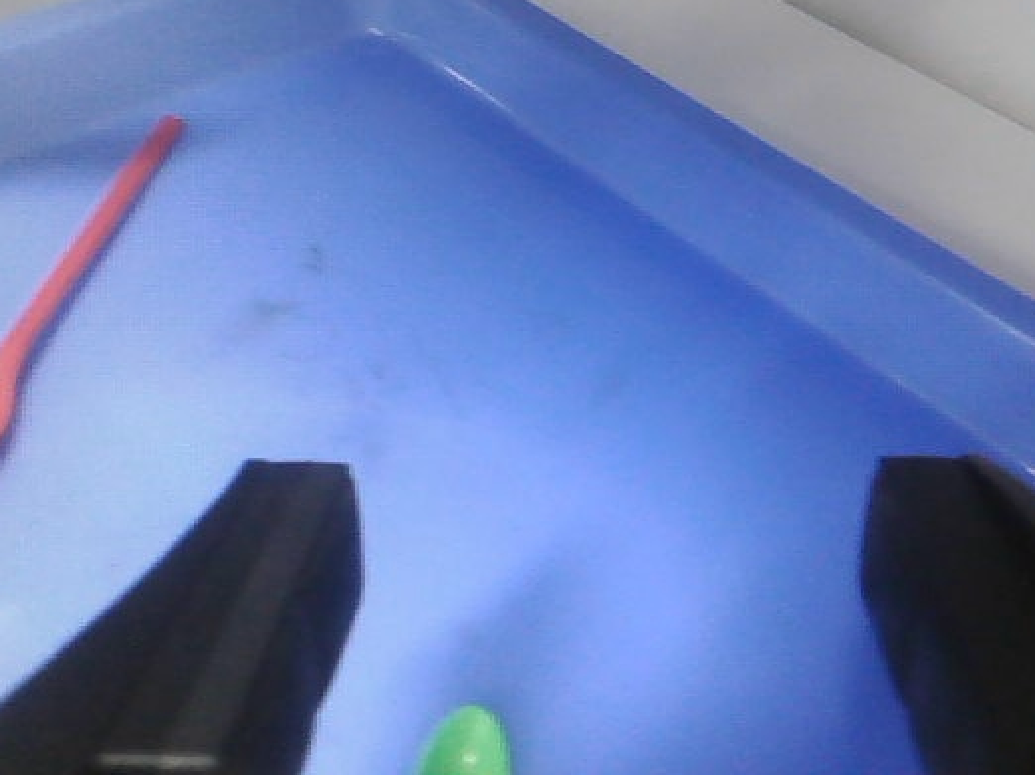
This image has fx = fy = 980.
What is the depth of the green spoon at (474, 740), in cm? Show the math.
Physical span ≈ 1.3 cm
Edge pixels: (431, 740), (506, 740)
Apparent span = 506 − 431 = 75 px
Distance from the camera = focal length × physical span ÷ apparent span = 980 × 1.3 ÷ 75 = 17.0 cm
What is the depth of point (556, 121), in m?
0.313
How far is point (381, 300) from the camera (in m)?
0.257
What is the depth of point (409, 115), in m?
0.317
